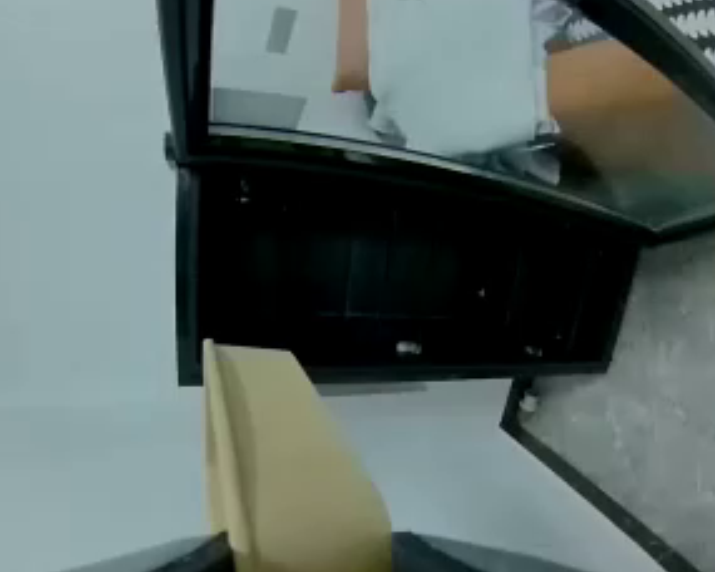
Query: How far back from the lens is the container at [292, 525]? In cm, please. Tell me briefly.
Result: In camera coordinates, the container at [292, 525] has a depth of 9.3 cm.
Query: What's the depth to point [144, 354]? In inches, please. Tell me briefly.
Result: Looking through the camera, point [144, 354] is about 33.5 in away.
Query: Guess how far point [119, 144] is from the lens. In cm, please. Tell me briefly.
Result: From where the picture was taken, point [119, 144] is about 73.4 cm away.
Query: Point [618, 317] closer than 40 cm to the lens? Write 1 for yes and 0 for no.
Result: 0
